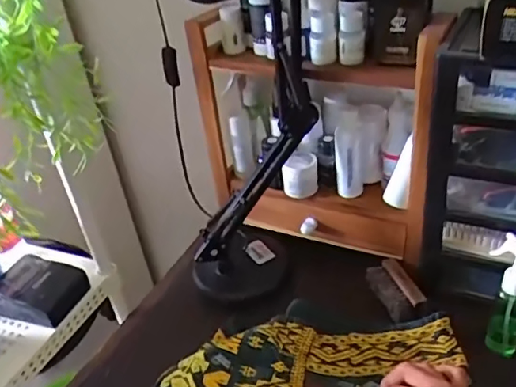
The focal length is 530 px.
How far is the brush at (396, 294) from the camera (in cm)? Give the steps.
Edges: (376, 266), (412, 318)
True size parallel to the image plane ≈ 8.6 cm
Size in pixels = √((412 - 376)² + (318 - 266)²) = 63 px
Depth = focal length × true size / size in pixels = 530 × 8.6 / 63 = 72.3 cm
